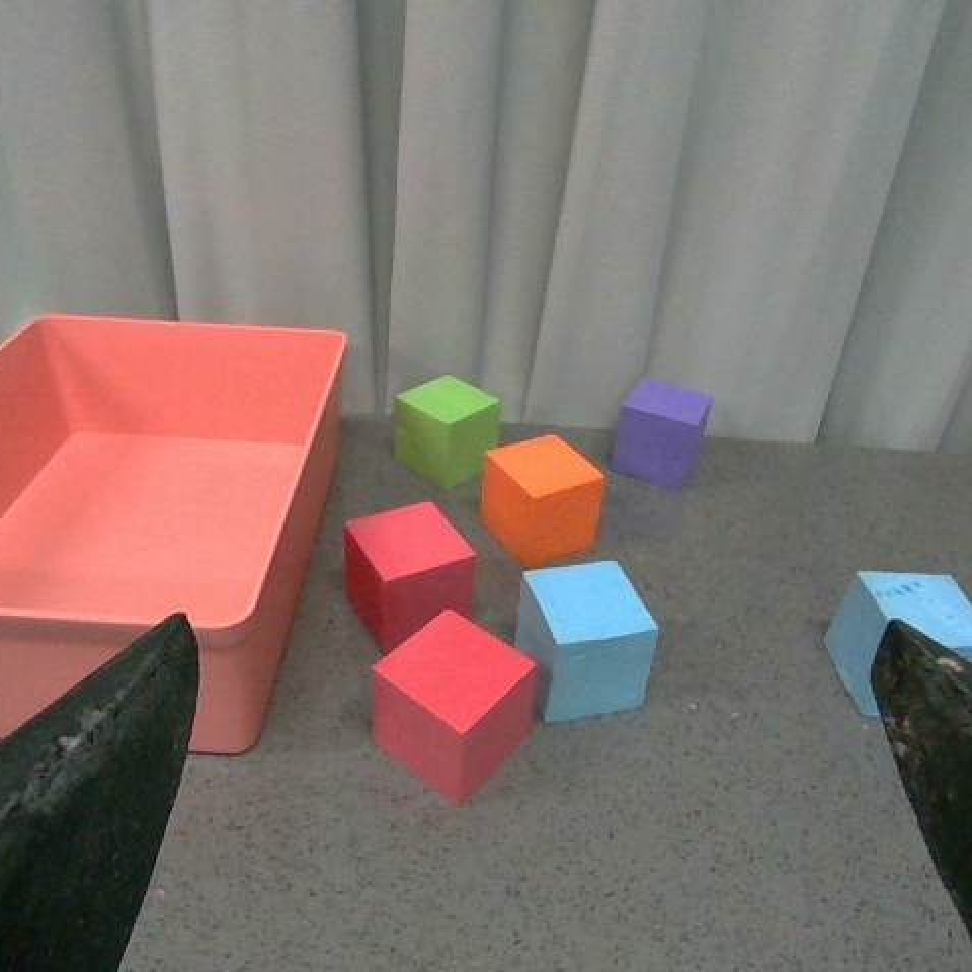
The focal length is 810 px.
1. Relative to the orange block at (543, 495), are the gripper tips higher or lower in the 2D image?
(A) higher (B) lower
B
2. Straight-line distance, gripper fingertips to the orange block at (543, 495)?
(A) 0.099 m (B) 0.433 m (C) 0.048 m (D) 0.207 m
B
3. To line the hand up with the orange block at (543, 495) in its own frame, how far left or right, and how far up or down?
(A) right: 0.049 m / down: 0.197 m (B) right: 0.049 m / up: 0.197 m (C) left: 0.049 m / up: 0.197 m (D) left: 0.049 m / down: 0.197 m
A
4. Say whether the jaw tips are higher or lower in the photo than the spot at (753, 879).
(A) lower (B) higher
B
